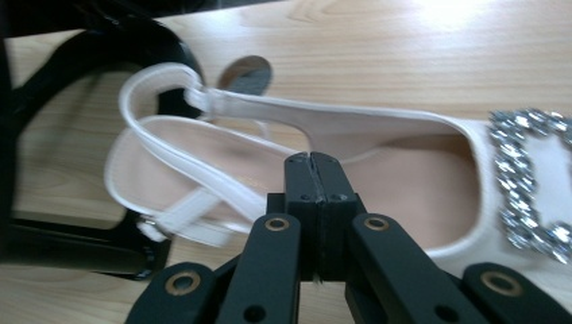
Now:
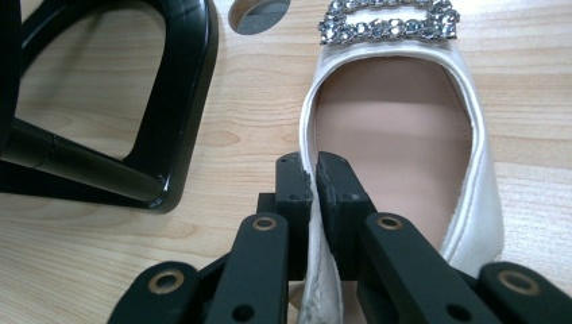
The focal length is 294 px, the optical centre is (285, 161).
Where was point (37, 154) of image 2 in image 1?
[31, 254]
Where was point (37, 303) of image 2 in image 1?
out of view
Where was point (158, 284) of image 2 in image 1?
on the gripper
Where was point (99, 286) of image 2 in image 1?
out of view
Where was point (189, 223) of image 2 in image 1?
hidden
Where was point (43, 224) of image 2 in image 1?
[34, 286]
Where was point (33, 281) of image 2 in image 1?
out of view
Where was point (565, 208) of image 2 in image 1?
hidden
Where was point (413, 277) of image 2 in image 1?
on the gripper
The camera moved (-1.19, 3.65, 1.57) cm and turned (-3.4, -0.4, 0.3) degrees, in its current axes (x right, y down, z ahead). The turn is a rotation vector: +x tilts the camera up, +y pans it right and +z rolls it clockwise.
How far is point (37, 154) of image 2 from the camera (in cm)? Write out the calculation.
In image 1: (31, 254)
Lens distortion: small
With the camera's turn undone = (31, 254) rotated by (3.4, 0.4, -0.3) degrees = (39, 236)
Shift in y = 236 − 154 = 82 px
Pixels from centre = 236 − 161 = 75 px
Depth = (focal length × move down − pixels from centre × move ahead) / shift = (294 × 3.65 − 75 × 1.57) / 82 = (1073.1 − 117.75) / 82 = 955.35 / 82 = 11.7 cm
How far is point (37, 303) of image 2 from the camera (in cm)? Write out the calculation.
In image 1: out of view, so can't triangulate
Depth ≈ 19.2 cm
